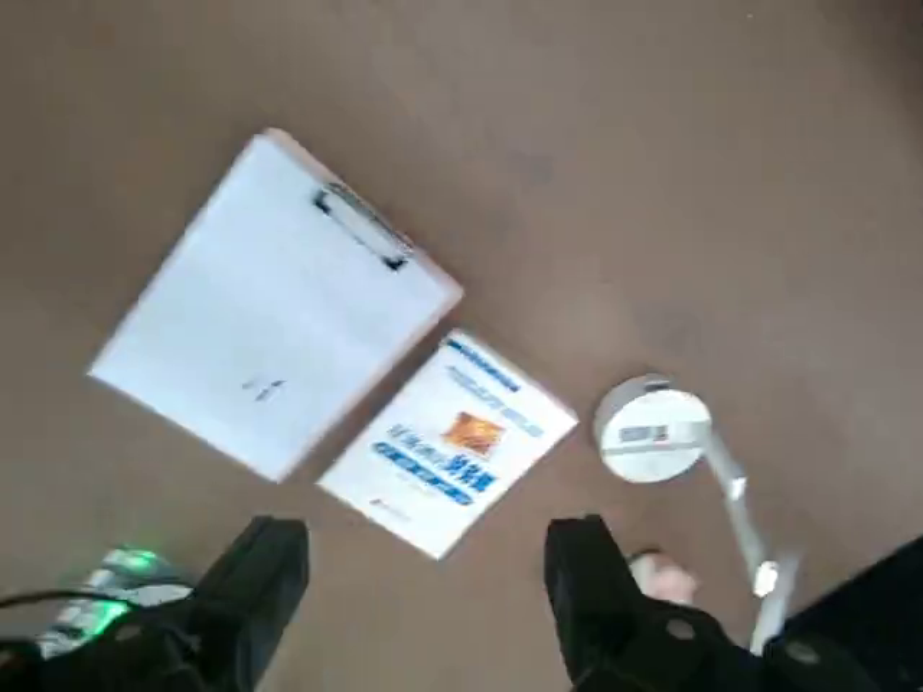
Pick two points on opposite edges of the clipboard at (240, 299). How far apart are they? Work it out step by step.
Real span ≈ 22.4 cm
Opposite edges: (177, 245), (358, 401)
Span in the image = √((358 − 177)² + (401 − 245)²) = 239 px
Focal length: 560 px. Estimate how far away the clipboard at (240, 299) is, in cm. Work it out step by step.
Depth = focal length × real span / span in the image = 560 × 22.4 / 239 = 52.5 cm
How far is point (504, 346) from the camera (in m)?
0.568
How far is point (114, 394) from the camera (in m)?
0.564
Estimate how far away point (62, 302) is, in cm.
51.8
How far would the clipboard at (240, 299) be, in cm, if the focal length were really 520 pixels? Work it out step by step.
Depth = focal length × real span / span in the image = 520 × 22.4 / 239 = 48.7 cm
